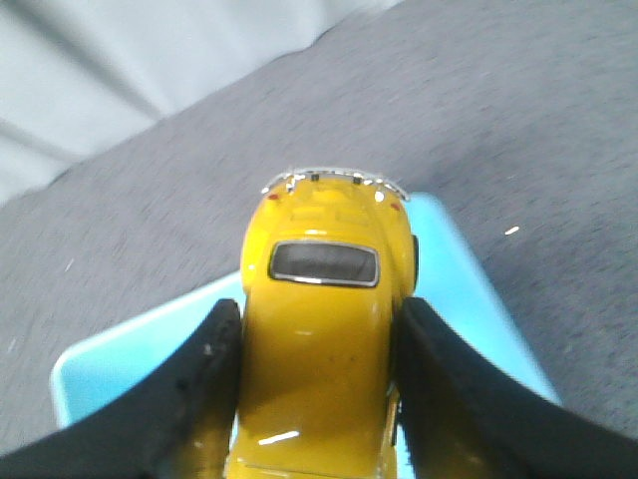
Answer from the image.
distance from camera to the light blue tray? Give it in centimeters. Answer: Around 27.6 centimetres
